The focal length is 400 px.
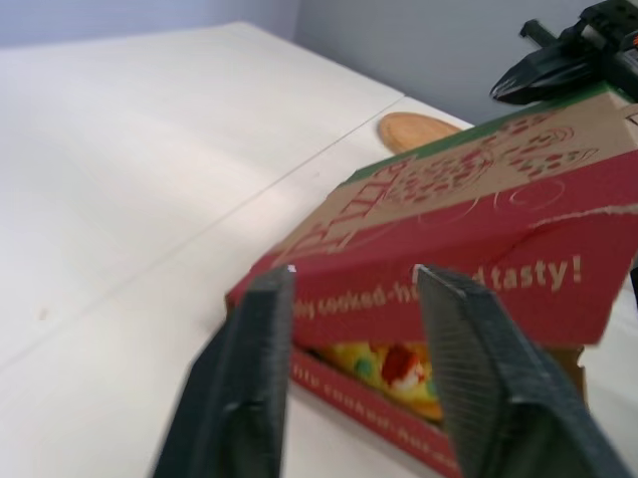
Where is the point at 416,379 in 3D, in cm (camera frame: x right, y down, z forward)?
(5.7, 8.2, 22.9)

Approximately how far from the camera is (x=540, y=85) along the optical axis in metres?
0.258

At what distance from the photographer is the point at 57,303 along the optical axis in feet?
0.814

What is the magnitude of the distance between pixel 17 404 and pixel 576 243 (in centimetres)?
26.7

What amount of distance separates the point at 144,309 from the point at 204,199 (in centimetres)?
13.5

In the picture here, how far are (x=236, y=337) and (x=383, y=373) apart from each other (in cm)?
18.6

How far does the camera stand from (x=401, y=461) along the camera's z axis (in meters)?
0.229

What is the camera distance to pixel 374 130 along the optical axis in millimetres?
598

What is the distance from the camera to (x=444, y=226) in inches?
7.29

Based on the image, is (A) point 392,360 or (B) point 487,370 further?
(A) point 392,360

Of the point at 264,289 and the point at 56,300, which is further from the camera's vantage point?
the point at 56,300

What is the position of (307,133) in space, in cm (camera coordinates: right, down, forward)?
(-1.5, -14.2, 53.0)

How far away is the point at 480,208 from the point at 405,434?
0.441 feet

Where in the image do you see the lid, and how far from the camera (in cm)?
[480,230], 16.2 cm

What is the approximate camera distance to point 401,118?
645 mm

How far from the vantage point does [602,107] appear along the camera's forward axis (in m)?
0.223

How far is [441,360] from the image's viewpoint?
0.082 m

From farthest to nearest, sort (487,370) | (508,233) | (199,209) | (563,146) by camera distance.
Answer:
(199,209), (563,146), (508,233), (487,370)
